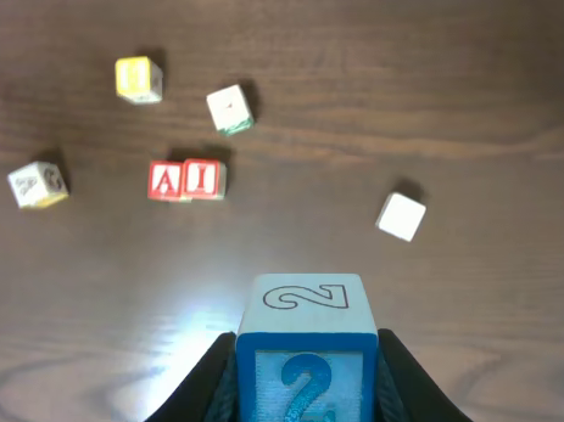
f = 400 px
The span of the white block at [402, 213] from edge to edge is 1.3 in.
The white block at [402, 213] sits 13.0 in from the camera.
